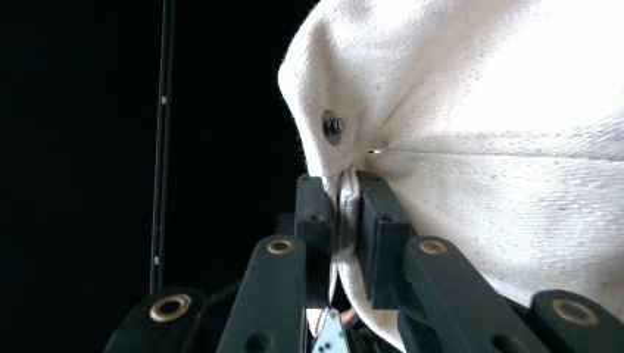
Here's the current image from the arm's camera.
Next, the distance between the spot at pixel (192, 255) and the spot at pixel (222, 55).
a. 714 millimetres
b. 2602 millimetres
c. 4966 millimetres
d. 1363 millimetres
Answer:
a. 714 millimetres
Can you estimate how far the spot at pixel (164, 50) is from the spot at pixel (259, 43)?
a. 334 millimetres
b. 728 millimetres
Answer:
a. 334 millimetres
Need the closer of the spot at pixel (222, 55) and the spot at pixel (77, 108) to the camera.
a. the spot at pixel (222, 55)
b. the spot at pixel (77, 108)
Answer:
b. the spot at pixel (77, 108)
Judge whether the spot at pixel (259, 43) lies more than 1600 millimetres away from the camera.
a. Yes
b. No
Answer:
b. No
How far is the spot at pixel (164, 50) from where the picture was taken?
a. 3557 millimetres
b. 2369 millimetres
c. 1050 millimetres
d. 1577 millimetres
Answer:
c. 1050 millimetres
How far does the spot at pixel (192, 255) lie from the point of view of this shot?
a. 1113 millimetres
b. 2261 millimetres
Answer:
a. 1113 millimetres
